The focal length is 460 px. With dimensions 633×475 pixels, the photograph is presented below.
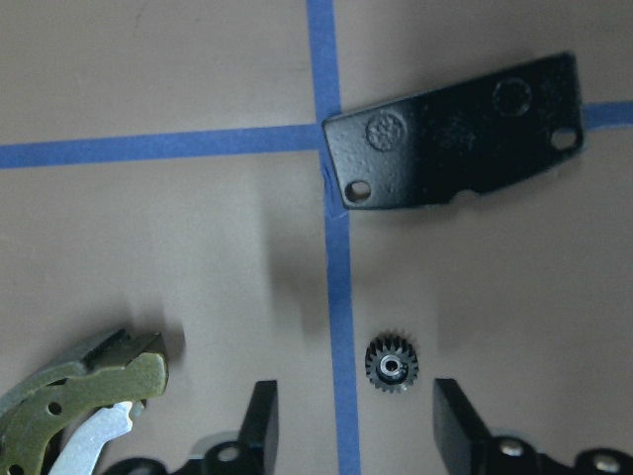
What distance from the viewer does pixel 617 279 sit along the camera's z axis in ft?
0.586

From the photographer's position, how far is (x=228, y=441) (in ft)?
0.388

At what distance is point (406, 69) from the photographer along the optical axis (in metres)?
0.170

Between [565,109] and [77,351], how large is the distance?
20.9 cm

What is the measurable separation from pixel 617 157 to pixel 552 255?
0.043 meters

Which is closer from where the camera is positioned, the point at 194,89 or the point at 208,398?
the point at 194,89

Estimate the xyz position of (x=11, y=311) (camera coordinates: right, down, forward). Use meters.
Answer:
(-0.141, 0.033, 0.209)

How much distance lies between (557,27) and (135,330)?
207 mm

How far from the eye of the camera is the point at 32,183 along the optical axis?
195 mm

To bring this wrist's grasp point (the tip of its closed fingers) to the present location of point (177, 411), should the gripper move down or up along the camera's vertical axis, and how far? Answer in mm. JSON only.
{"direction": "down", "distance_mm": 22}

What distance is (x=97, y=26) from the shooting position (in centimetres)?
17.8

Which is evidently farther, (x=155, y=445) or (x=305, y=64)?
(x=155, y=445)

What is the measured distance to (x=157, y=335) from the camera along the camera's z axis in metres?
0.202

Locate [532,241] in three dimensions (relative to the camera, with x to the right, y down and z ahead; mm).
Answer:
(83, 1, 179)

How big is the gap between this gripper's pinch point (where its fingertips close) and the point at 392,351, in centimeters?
3.3

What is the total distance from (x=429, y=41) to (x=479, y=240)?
7.8cm

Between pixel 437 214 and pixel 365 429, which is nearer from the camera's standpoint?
pixel 437 214

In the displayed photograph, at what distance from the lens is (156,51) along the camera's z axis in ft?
0.583

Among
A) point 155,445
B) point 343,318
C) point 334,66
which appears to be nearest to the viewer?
point 334,66

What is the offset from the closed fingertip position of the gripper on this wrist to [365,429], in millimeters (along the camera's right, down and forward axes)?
(8, 27, 44)

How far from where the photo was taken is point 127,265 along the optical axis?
199mm

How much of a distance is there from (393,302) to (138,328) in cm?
11.3

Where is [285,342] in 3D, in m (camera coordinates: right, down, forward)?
(-0.015, 0.045, 0.199)

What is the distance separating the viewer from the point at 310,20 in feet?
0.557

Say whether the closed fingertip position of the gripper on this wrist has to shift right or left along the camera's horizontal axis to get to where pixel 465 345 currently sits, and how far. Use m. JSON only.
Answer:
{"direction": "right", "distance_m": 0.048}

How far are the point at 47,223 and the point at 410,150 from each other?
0.511ft

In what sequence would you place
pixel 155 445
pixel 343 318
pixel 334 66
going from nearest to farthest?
1. pixel 334 66
2. pixel 343 318
3. pixel 155 445
